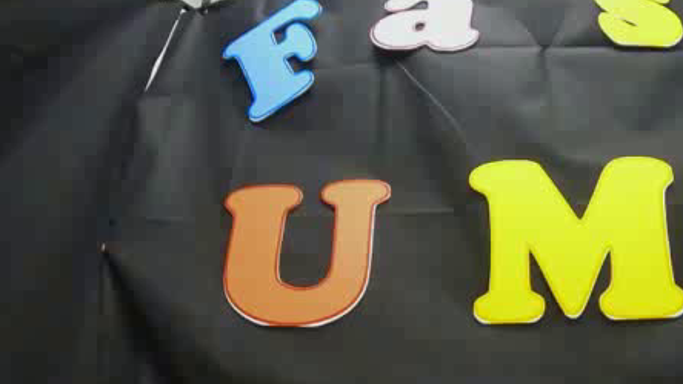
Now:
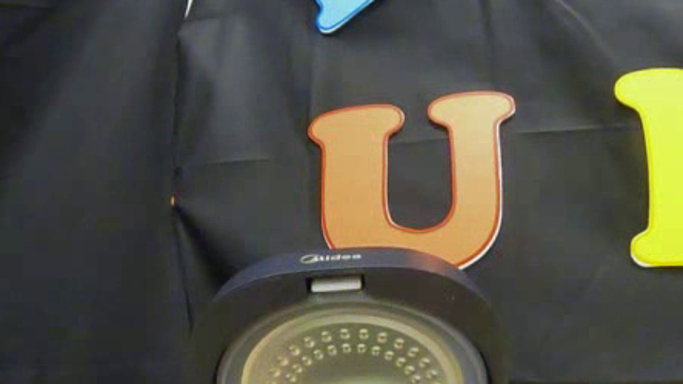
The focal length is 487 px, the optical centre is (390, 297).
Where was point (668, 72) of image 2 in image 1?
[514, 164]
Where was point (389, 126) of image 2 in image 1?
[290, 203]
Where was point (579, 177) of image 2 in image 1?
[433, 249]
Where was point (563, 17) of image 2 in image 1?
[440, 120]
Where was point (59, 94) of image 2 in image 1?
[32, 134]
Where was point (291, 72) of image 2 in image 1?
[220, 151]
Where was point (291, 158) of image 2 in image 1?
[207, 223]
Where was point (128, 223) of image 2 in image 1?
[63, 257]
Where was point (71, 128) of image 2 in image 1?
[35, 165]
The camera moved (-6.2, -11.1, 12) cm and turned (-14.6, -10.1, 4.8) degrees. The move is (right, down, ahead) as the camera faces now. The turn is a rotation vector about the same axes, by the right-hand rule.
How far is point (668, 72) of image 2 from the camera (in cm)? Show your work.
Match in image 1: (514, 164)
Lens distortion: too large to triangulate
Depth by eye ≈ 49.3 cm
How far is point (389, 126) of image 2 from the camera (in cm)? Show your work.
Match in image 1: (290, 203)
Lens distortion: too large to triangulate
Depth by eye ≈ 69.2 cm
